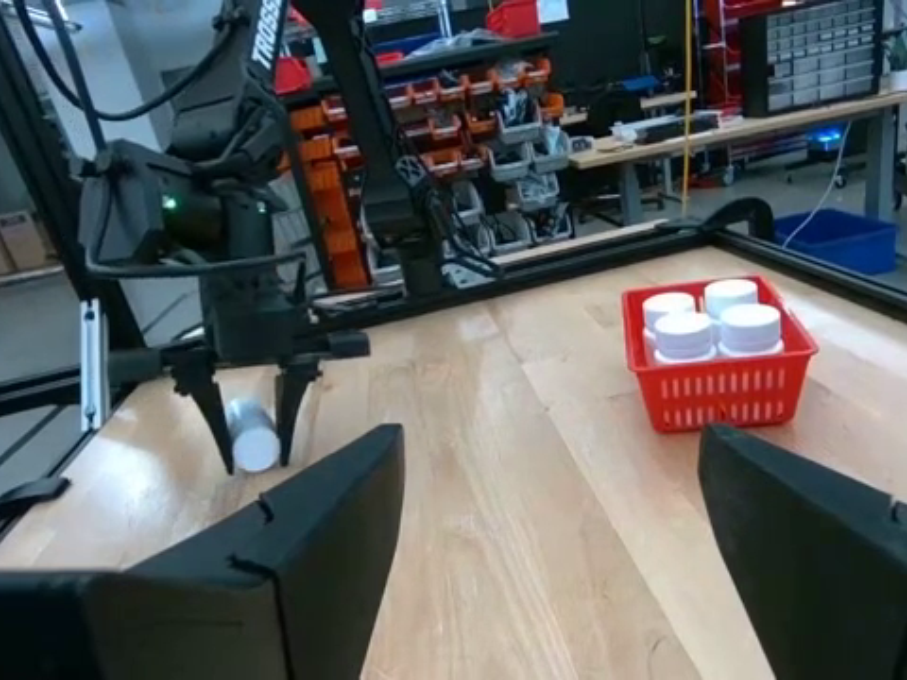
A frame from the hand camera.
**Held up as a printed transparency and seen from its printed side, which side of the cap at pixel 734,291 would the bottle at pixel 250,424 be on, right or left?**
left

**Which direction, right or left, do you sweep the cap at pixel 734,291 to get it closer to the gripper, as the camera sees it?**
left

